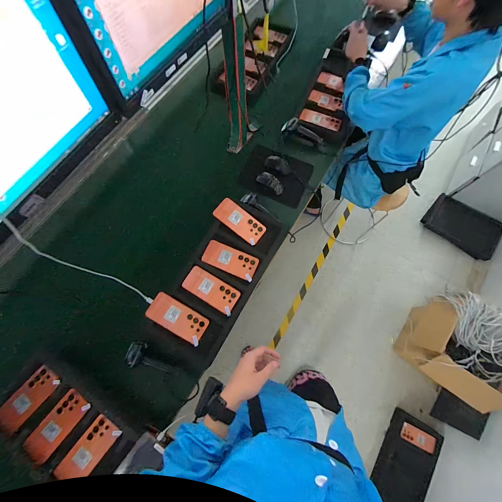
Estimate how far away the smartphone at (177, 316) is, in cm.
68.5
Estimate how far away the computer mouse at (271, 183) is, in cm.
90.0
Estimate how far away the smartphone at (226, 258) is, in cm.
74.6
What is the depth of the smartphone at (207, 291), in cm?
72.2
